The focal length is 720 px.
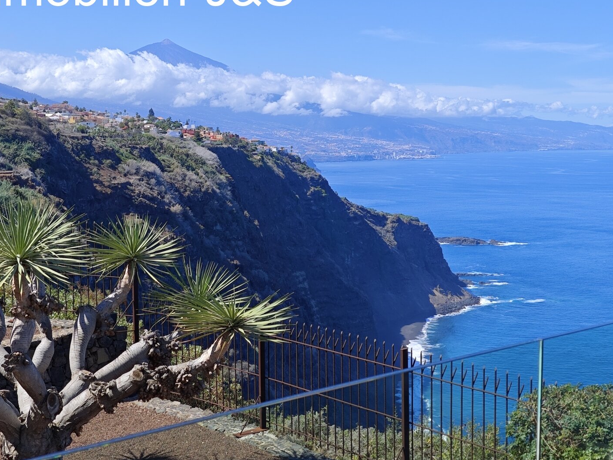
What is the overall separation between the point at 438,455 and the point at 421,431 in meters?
0.97

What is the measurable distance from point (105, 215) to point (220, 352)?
2941 centimetres

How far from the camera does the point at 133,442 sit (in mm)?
3147

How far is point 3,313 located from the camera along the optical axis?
7.17 metres

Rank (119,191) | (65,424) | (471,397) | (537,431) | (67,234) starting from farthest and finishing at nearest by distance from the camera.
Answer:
(119,191) → (67,234) → (65,424) → (471,397) → (537,431)

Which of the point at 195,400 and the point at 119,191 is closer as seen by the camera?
the point at 195,400

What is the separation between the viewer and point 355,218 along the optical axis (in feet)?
243

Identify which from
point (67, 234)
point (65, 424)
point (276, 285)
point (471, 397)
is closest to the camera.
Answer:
point (471, 397)

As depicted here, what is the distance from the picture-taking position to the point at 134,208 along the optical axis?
36.2m

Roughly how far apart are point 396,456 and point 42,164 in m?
30.7

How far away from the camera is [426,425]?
5.84m

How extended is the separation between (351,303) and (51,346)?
55.5 m

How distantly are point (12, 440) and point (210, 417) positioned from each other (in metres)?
3.70

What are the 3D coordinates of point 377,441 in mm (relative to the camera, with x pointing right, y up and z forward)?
(602, -1780, 6097)

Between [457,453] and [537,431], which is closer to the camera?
[537,431]

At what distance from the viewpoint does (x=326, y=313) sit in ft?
190

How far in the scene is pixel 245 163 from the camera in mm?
57719

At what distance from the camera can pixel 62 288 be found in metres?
9.01

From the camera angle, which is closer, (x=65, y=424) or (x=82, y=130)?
(x=65, y=424)

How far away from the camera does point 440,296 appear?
78.9 meters

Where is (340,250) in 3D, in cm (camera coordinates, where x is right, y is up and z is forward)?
(323, -197, 6858)

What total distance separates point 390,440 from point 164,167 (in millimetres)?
39993

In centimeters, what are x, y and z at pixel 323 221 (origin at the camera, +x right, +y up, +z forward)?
(165, 77, 6834)
